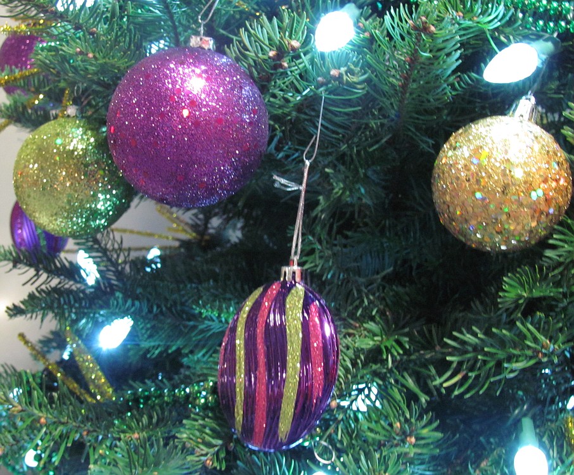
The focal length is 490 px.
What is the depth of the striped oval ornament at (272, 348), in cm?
31.7
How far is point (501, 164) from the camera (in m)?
0.308
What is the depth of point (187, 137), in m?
0.313
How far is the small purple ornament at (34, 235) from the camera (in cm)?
60.6
